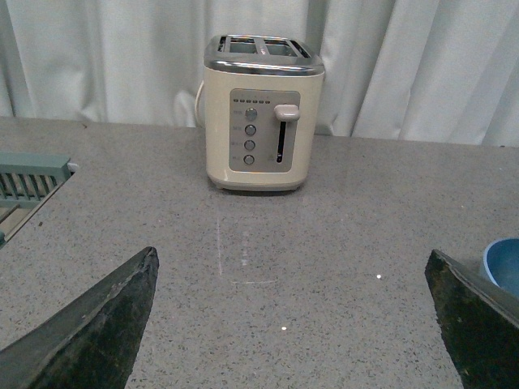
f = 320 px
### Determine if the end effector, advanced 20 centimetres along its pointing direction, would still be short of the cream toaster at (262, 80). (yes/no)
yes

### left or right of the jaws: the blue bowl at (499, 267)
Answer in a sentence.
To bring the tool in line with the blue bowl at (499, 267), nudge it right.

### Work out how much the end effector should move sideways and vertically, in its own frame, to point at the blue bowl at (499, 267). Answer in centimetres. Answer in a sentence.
In the gripper frame, pointing the fingers straight at the blue bowl at (499, 267) calls for a shift of 25.1 centimetres to the right and 17.0 centimetres down.

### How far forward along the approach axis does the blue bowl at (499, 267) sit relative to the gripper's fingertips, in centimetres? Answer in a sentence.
The along-axis distance from the fingertips to the blue bowl at (499, 267) works out to 18.4 centimetres.

